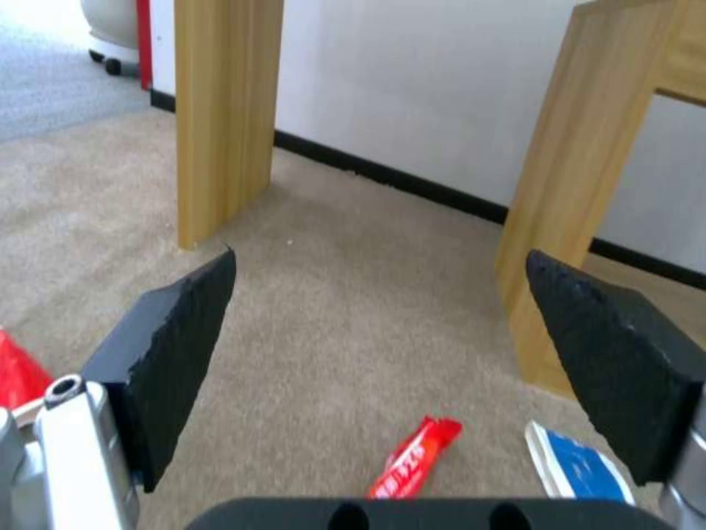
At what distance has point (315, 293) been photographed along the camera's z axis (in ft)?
2.291

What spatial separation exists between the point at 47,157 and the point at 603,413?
1.144 meters

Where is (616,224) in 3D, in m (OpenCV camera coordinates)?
(0.851, -0.101, 1.137)

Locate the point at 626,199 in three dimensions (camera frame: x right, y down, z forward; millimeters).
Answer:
(864, -157, 1110)

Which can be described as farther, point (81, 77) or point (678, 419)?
point (81, 77)

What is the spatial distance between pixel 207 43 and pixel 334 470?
1.882 feet

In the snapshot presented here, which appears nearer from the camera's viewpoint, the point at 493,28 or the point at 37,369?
the point at 37,369

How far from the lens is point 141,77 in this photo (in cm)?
147.4

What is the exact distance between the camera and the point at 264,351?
56.0 cm

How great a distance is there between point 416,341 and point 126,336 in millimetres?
608

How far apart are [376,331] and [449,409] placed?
0.166 meters

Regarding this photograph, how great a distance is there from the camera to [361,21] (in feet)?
3.673

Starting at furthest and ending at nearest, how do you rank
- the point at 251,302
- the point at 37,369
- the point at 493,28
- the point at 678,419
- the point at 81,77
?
the point at 81,77 > the point at 493,28 > the point at 251,302 > the point at 37,369 > the point at 678,419

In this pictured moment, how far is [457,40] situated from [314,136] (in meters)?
0.515

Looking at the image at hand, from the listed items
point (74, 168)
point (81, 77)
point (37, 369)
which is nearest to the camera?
point (37, 369)

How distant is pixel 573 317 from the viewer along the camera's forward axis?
0.098 meters

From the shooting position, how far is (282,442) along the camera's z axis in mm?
454

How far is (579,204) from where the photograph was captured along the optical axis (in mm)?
562

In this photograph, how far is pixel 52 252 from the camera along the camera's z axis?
0.617 m

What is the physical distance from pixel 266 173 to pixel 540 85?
33.20 inches

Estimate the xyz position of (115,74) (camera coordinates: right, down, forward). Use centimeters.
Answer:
(-103.4, -62.5, 154.3)

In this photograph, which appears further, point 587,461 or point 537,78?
point 537,78

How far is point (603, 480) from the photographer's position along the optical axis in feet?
1.580
